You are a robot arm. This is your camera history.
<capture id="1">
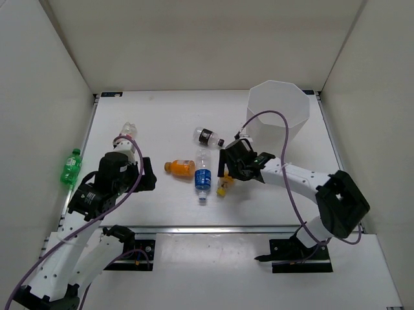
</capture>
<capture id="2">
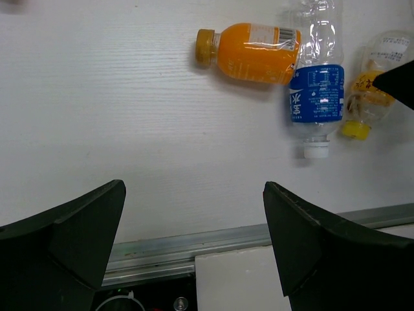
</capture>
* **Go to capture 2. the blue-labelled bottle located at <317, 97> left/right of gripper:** right
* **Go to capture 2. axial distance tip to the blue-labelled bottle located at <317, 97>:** 16.8 cm
